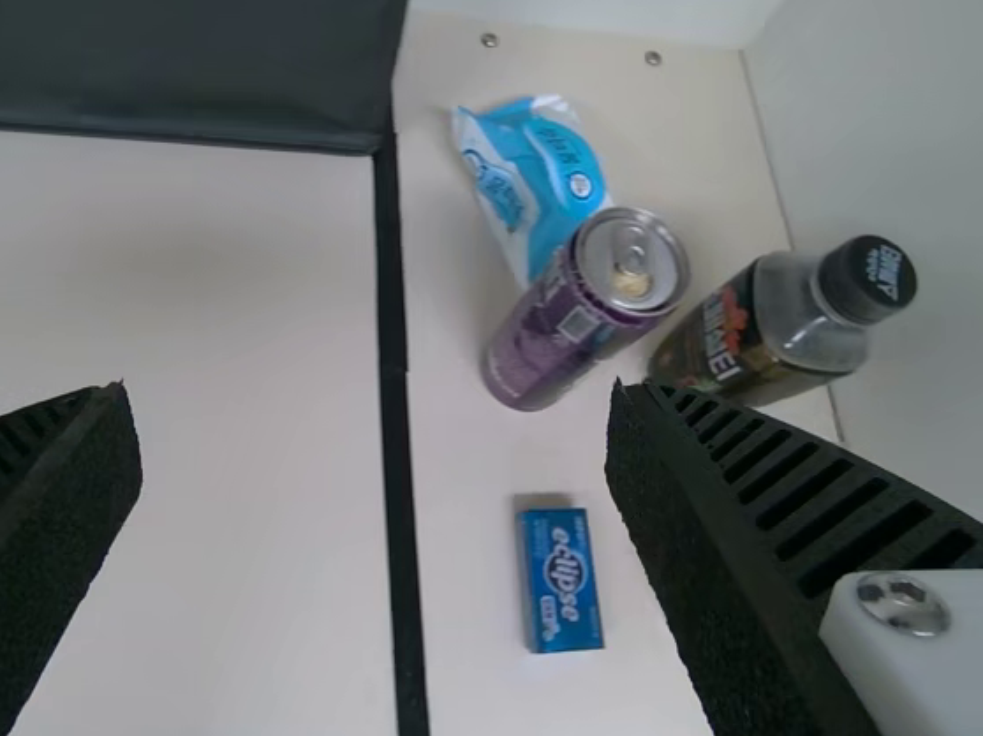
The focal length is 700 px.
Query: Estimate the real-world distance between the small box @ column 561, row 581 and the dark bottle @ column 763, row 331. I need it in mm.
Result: I get 171 mm.
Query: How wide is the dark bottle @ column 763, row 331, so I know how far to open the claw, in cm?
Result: The dark bottle @ column 763, row 331: about 7.3 cm.
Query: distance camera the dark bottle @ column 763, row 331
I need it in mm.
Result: The depth is 348 mm.
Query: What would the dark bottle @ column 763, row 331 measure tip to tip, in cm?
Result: My estimate is 16.0 cm.
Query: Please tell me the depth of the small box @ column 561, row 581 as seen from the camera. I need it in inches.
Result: Around 15.0 in.
